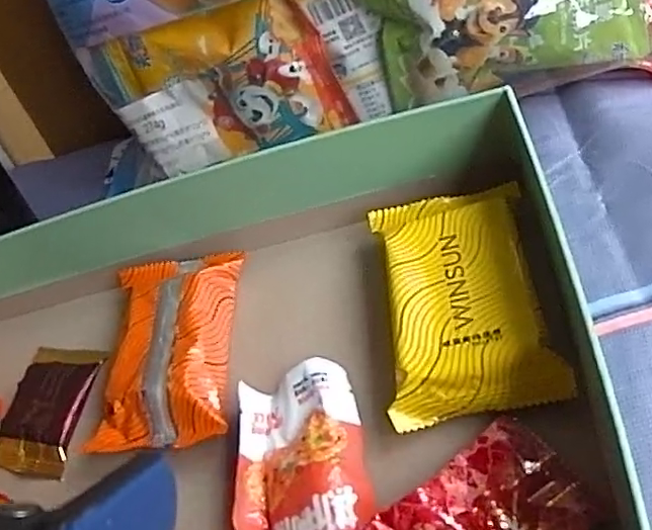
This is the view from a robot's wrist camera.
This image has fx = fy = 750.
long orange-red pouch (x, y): (302,505)
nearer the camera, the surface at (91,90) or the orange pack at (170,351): orange pack at (170,351)
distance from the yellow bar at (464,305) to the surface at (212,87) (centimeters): 18.2
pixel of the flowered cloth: no flowered cloth visible
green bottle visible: no
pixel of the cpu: not visible
